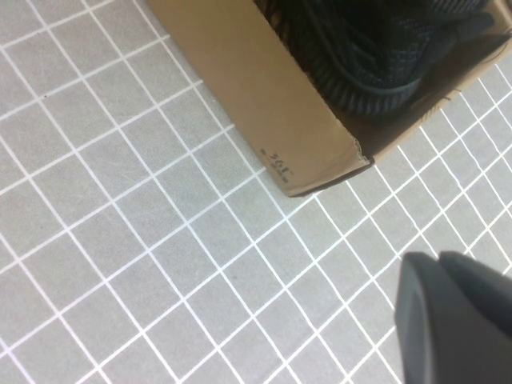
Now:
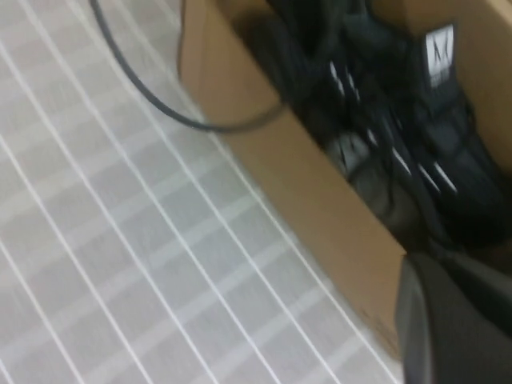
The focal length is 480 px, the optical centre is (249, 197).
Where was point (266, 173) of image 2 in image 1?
[169, 6]
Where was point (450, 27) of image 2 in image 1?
out of view
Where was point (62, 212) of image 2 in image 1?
out of view
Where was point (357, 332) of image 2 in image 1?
[252, 170]
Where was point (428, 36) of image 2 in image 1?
out of view
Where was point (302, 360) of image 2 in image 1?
[199, 192]
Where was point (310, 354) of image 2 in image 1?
[207, 187]
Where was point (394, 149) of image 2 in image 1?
out of view
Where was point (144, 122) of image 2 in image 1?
out of view
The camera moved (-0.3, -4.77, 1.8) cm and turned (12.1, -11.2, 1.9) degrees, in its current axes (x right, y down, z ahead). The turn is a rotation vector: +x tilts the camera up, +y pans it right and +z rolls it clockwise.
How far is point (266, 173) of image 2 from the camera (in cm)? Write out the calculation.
In image 1: (169, 6)
Lens distortion: small
Corrected for the turn = (169, 6) rotated by (-12.1, 11.2, -1.9) degrees = (261, 119)
Disparity in y = 119 - 173 = -54 px
Pixels from centre = 119 - 197 = -78 px
Depth = (focal length × move down - pixels from centre × move ahead) / disparity = (480 × (-4.77) - (-78) × 1.8) / (-54) = (-2289.6 - (-140.4)) / (-54) = -2149.2 / (-54) = 39.8 cm
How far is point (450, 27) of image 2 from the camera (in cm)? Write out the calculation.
In image 1: out of view, so can't triangulate
Estimated depth ≈ 38.6 cm
